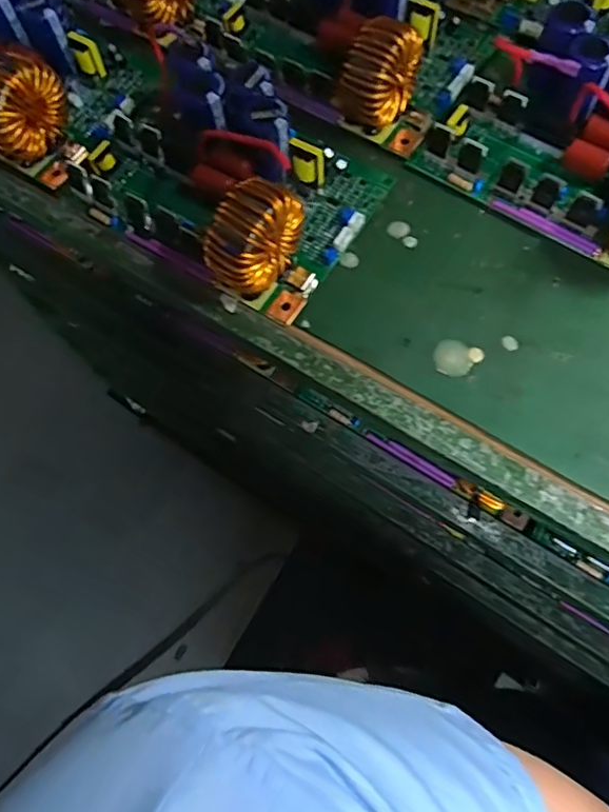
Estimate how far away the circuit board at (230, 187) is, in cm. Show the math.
Endpoints: (118, 166), (315, 287)
True size ≈ 15.4 cm
Size in pixels = √((315 - 118)² + (287 - 166)²) = 231 px
Focal length ≈ 590 px
Depth = focal length · true size / size in pixels = 590 · 15.4 / 231 = 39.3 cm
